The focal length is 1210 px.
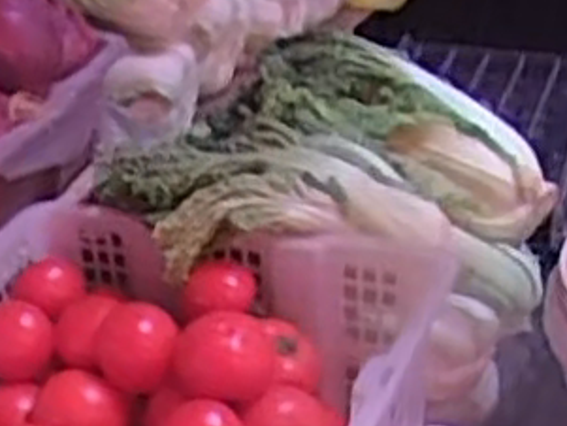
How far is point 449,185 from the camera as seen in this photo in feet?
3.36

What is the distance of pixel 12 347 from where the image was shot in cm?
85.8

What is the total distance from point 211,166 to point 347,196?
0.342ft

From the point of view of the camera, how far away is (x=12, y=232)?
936 millimetres

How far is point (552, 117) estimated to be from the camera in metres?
1.83

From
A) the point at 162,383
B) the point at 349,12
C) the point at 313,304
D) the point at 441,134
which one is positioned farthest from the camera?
the point at 349,12

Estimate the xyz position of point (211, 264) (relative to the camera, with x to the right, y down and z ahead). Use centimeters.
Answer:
(-5.2, 3.8, 88.2)

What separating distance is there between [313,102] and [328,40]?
0.08 metres

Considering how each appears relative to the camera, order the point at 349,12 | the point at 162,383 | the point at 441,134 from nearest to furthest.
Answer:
the point at 162,383 < the point at 441,134 < the point at 349,12

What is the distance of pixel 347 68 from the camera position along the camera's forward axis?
105.5cm

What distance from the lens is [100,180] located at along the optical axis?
0.94 meters

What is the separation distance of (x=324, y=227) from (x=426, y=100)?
213 mm

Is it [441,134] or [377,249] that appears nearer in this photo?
[377,249]

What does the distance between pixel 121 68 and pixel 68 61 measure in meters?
0.15

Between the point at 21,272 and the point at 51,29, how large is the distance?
0.716ft

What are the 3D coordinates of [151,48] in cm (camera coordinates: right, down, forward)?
(-13.9, -17.3, 128.1)

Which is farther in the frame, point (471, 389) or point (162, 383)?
point (471, 389)

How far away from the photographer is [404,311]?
2.990ft

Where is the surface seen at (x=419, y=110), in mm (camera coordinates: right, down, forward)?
(113, -86, 1040)

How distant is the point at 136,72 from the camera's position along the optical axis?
123.1 cm

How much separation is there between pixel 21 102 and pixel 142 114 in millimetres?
290

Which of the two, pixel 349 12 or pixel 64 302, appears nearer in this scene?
pixel 64 302

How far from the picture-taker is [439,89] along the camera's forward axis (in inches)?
41.62
